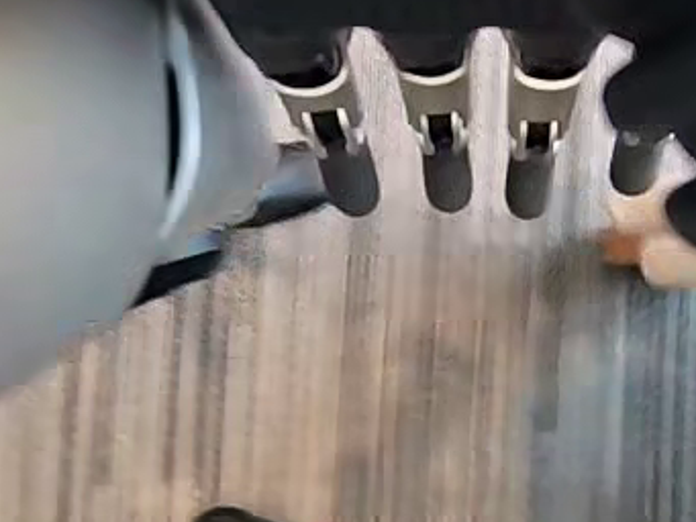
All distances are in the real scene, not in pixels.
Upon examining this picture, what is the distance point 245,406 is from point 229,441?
0.115ft

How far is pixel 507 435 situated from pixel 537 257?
177mm

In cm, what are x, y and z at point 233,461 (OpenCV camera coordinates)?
(-10.2, 18.6, 61.3)

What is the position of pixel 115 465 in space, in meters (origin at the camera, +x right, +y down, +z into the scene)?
(-0.204, 0.184, 0.616)

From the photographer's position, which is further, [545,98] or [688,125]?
[545,98]

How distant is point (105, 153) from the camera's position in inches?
4.46

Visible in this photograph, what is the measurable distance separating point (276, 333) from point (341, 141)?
0.465m

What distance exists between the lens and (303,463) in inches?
23.93

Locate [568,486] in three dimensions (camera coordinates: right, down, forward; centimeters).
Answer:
(22.1, 22.7, 59.8)

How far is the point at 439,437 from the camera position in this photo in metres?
0.597

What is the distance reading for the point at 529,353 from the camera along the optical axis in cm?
58.8

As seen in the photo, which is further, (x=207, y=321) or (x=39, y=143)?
(x=207, y=321)

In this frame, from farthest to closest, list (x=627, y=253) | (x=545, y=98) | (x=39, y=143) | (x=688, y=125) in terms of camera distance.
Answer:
(x=627, y=253) → (x=545, y=98) → (x=39, y=143) → (x=688, y=125)

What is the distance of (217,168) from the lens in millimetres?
149

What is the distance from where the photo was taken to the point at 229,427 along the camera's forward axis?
0.611 metres

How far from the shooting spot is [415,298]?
59.0cm

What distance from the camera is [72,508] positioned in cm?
61.5

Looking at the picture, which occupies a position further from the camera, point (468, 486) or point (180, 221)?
point (468, 486)

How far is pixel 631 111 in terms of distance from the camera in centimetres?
6.6

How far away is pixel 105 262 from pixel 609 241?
544mm

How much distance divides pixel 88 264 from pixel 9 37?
4.2 cm

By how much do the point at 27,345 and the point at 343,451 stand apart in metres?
0.516

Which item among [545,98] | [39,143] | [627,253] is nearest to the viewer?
[39,143]
